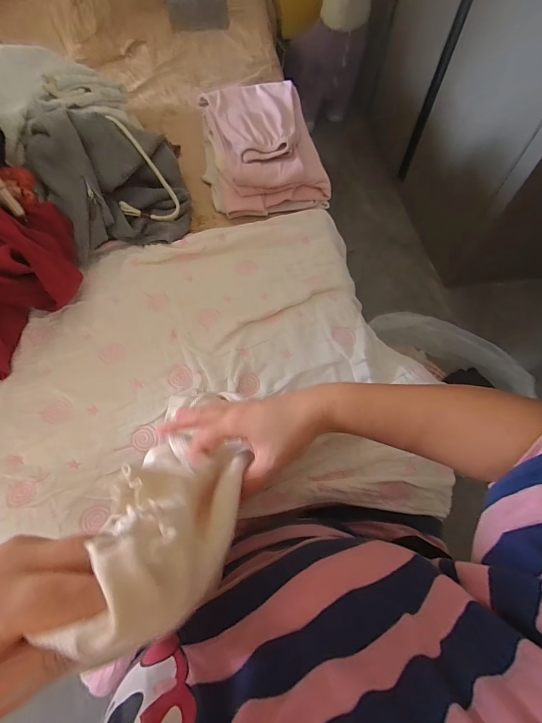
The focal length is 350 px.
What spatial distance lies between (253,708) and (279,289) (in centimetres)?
53.4

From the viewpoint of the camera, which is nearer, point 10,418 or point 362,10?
point 10,418

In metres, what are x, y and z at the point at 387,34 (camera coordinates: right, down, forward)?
(0.412, -1.160, 1.233)

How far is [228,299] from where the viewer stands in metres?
0.610

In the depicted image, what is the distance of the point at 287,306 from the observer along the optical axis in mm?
606

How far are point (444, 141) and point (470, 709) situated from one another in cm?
131.9

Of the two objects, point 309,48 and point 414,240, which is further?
point 309,48

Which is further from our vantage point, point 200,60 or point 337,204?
point 337,204

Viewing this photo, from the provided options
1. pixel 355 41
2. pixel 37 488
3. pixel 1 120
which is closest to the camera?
pixel 37 488

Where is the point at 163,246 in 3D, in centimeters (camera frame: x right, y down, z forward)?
(-20.0, -21.4, 64.6)

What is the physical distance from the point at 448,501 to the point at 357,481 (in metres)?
0.138

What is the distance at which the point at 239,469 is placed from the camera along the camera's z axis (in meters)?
0.305

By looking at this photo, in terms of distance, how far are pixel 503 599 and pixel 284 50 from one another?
1.796 metres

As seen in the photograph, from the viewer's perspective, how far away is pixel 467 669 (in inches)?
7.53

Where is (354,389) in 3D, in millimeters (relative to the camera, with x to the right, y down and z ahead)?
(73, 24, 304)

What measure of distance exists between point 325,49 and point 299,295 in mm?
1251

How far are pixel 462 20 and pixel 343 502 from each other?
4.162 ft

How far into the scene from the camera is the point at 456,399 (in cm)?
28.9

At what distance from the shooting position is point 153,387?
527 millimetres

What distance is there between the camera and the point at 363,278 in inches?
54.19

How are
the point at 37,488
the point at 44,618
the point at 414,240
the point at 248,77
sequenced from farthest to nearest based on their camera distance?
the point at 414,240 → the point at 248,77 → the point at 37,488 → the point at 44,618

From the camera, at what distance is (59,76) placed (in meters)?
0.681

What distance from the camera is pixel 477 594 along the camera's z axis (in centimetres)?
23.3
